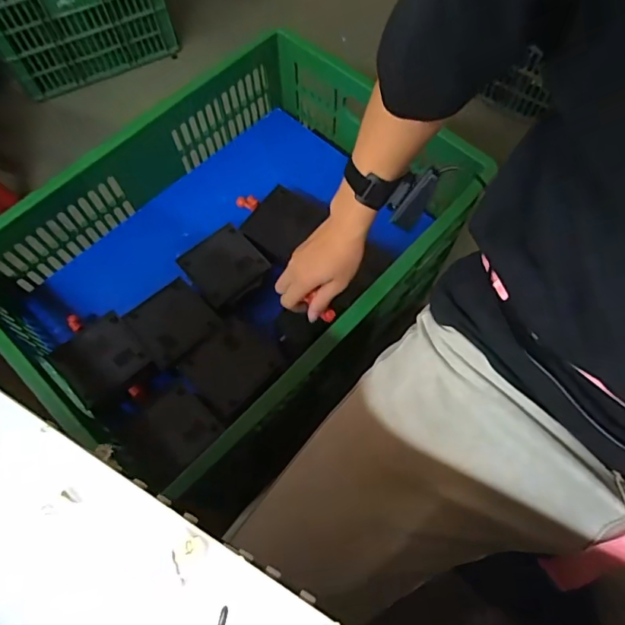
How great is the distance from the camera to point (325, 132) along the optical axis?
2.940 feet

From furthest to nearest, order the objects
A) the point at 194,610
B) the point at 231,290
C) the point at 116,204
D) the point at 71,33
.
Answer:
the point at 71,33 → the point at 116,204 → the point at 231,290 → the point at 194,610

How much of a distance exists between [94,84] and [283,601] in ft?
4.730

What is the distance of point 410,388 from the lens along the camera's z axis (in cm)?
40.9

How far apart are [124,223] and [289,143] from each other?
0.336 meters

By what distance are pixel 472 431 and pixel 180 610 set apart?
0.869 ft

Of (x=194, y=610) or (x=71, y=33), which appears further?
(x=71, y=33)

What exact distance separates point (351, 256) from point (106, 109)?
110.7 cm

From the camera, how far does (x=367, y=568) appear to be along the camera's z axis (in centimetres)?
38.7

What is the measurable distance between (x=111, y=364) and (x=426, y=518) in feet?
1.542

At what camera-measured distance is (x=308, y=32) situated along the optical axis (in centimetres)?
148.1

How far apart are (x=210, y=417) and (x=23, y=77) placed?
3.850 feet

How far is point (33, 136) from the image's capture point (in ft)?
4.010

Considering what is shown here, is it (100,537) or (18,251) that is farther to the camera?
(18,251)

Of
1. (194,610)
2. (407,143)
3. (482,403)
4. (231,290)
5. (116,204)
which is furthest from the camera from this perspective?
(116,204)

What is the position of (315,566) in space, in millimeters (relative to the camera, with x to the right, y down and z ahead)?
(3, 208, 386)

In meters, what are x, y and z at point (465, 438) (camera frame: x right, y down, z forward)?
(0.126, 0.103, 0.386)

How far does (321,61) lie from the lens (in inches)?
31.29

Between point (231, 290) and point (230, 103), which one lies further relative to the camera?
point (230, 103)

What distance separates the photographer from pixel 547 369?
1.154 ft

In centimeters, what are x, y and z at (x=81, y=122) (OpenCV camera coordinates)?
(-63.1, -51.9, 128.6)

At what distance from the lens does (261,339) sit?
66.6 cm

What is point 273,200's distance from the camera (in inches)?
30.24
